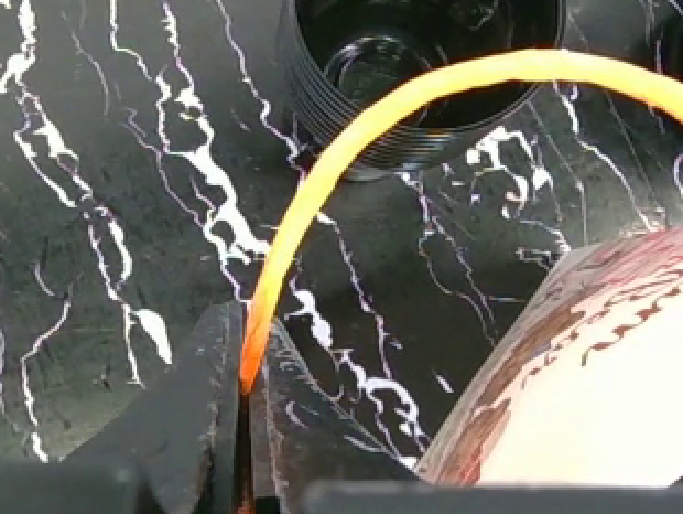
Depth comparison between the spot at pixel (404, 151) and the spot at pixel (179, 219): which is farther?
[A] the spot at pixel (404, 151)
[B] the spot at pixel (179, 219)
B
Depth comparison between the spot at pixel (113, 166) and the spot at pixel (329, 118): which is farther?
[A] the spot at pixel (113, 166)
[B] the spot at pixel (329, 118)
A
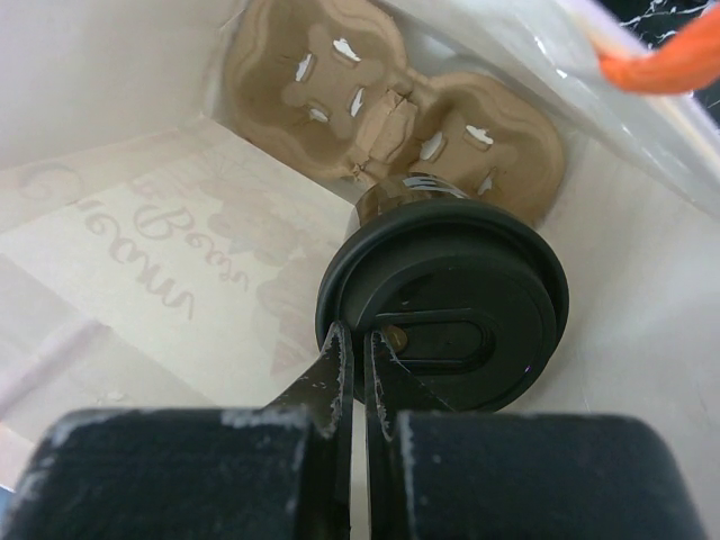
Depth comparison between the spot at pixel (406, 181) and the spot at pixel (410, 165): which is farther?
[A] the spot at pixel (406, 181)
[B] the spot at pixel (410, 165)
B
Depth comparison between the spot at pixel (405, 237) and the spot at pixel (635, 410): which is farther?
[A] the spot at pixel (405, 237)
[B] the spot at pixel (635, 410)
B
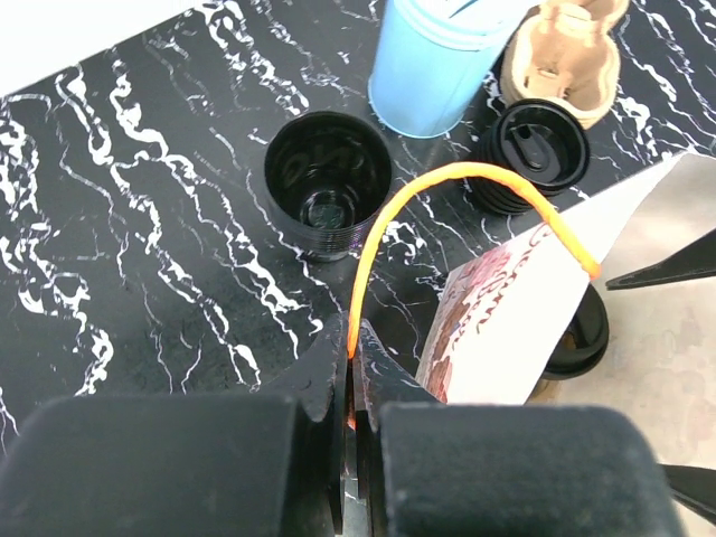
Depth comparison between the spot at pixel (25, 333) and the spot at pixel (37, 422): which is farther?
[A] the spot at pixel (37, 422)
[B] the spot at pixel (25, 333)
B
Depth comparison between the spot at pixel (310, 391) and the spot at pixel (85, 234): which is farther?
[A] the spot at pixel (310, 391)
[B] the spot at pixel (85, 234)
B
